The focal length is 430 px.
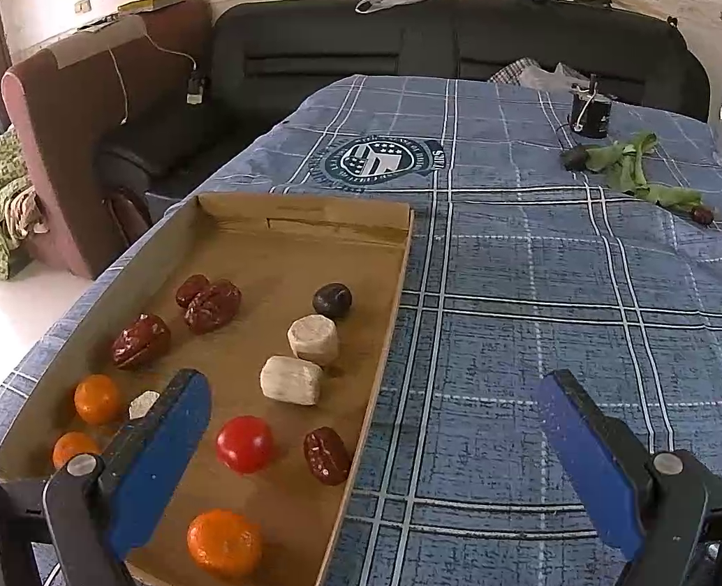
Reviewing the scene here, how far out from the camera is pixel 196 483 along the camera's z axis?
20.9 cm

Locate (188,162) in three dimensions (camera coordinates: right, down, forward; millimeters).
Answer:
(-592, -433, 1336)

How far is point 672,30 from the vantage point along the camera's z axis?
0.92 meters

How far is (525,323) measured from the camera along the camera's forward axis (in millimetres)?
285

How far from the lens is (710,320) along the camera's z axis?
0.26m

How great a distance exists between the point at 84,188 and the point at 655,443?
1652 millimetres

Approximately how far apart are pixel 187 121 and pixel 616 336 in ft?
4.99

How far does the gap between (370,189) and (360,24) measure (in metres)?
1.14

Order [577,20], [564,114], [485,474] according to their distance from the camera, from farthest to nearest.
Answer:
[577,20]
[564,114]
[485,474]

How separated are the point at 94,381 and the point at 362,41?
1.38 meters

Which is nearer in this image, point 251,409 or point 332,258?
point 251,409

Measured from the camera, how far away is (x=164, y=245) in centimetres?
33.8

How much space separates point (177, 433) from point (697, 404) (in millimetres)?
294

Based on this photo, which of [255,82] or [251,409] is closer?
[251,409]

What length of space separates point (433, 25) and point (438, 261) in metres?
1.19

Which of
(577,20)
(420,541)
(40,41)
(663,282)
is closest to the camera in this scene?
(420,541)

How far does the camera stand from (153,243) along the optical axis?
1.075 feet

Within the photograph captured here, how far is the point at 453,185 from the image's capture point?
1.361ft

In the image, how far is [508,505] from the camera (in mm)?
195

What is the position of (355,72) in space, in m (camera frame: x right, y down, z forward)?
(-0.022, -0.751, 1.329)

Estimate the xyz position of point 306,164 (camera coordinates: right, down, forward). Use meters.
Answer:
(-0.064, -0.146, 0.476)

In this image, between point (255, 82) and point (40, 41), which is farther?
point (40, 41)

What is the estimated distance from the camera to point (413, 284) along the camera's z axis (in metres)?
0.32
